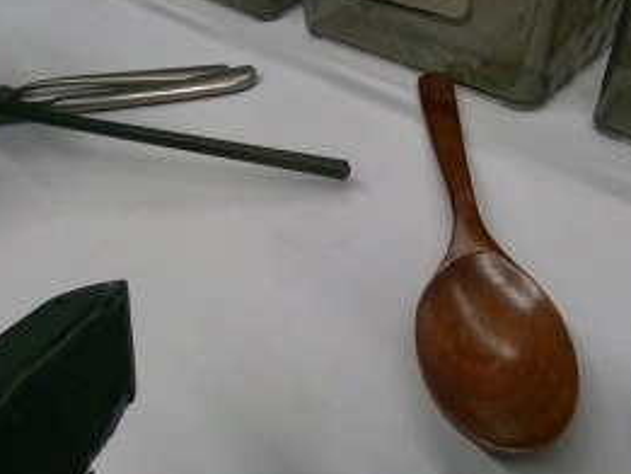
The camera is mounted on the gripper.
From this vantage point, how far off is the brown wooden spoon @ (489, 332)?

approx. 13.7 cm

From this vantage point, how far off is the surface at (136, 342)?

approx. 17.3 cm

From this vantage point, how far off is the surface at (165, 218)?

approx. 21.4 cm

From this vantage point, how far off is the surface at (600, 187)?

approx. 18.7 cm

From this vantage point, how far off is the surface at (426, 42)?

approx. 24.5 cm

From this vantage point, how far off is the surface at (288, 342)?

approx. 16.2 cm

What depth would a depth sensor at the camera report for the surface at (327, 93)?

approx. 25.9 cm

